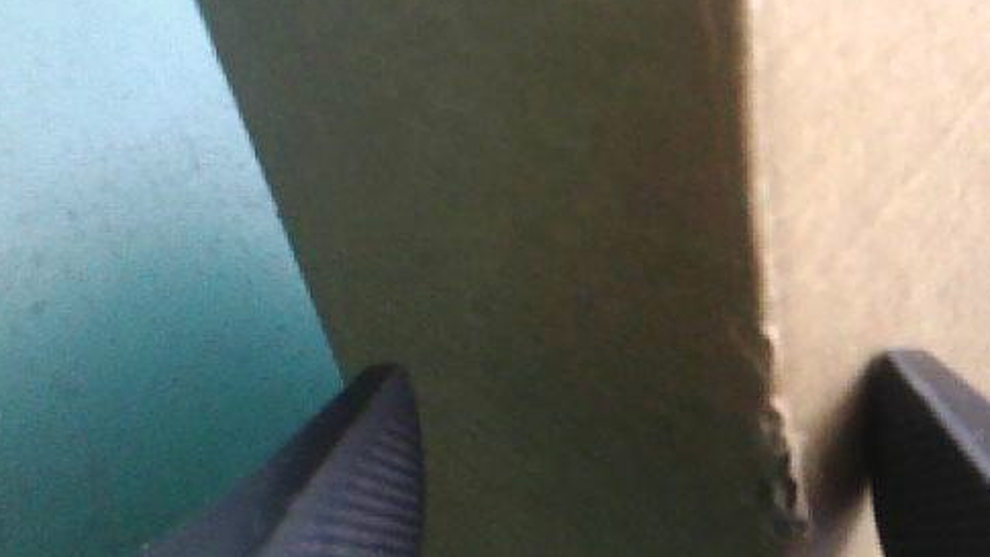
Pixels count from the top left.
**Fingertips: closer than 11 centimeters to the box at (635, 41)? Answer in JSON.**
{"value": true}

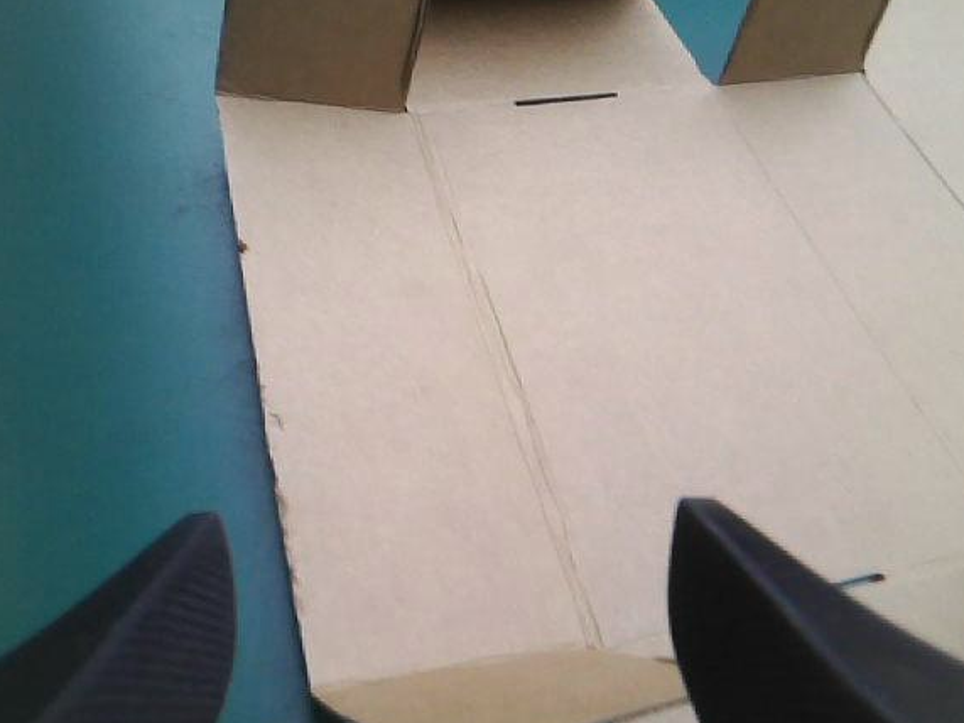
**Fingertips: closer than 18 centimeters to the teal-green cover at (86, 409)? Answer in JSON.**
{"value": false}

